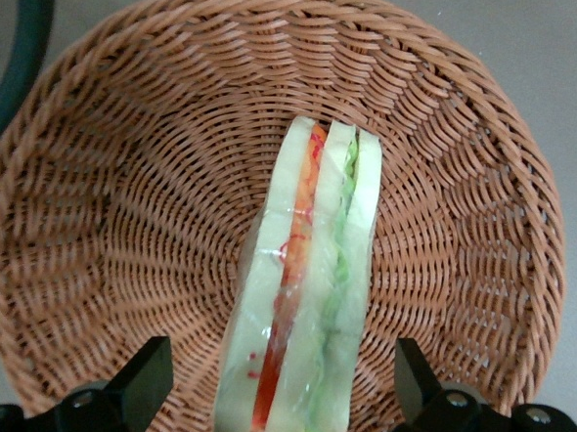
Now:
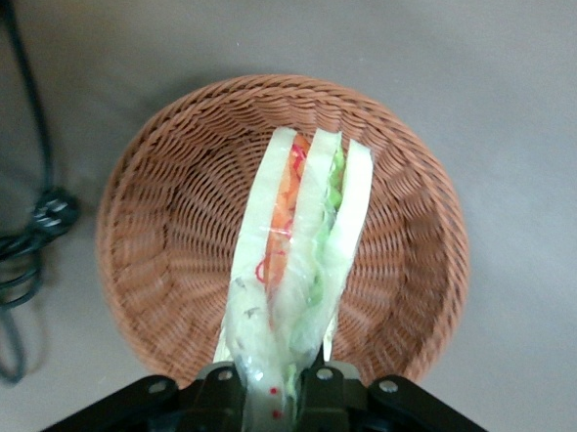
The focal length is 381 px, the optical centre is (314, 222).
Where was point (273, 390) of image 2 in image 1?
moved
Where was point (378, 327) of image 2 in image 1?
[392, 395]
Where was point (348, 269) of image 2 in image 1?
moved
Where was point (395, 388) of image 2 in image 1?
on the gripper
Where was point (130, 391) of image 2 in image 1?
on the gripper
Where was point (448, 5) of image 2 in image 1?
out of view
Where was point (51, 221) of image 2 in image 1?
out of view
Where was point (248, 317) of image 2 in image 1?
moved
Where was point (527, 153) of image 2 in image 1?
out of view
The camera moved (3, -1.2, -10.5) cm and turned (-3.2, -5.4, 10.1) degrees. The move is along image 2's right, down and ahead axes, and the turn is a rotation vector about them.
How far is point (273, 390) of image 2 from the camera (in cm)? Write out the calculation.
Match in image 1: it moved, so can't triangulate
Estimated depth ≈ 11.3 cm
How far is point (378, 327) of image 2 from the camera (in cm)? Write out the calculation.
Match in image 1: (392, 395)
Lens distortion: small
With the camera's turn undone = (392, 395) rotated by (3.2, 5.4, -10.1) degrees = (456, 355)
Parallax in x = 456 − 378 = 78 px
Pixels from centre = 456 − 314 = 142 px
Depth = (focal length × move right − pixels from centre × move ahead) ÷ parallax = (381 × 3 − 142 × (-10.5)) ÷ 78 = (1143 − (-1491)) ÷ 78 = 2634 ÷ 78 = 33.8 cm
